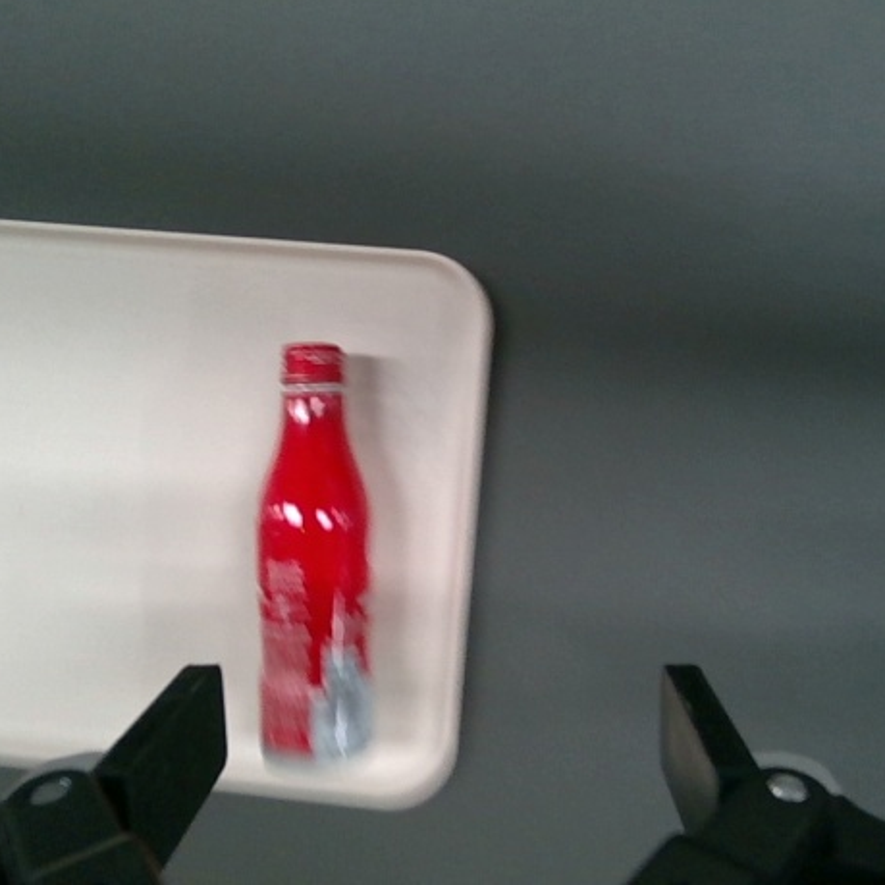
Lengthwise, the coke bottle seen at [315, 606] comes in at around 19.0 cm.
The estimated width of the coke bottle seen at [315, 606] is 4.8 cm.
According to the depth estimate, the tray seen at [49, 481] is 37.6 cm from the camera.
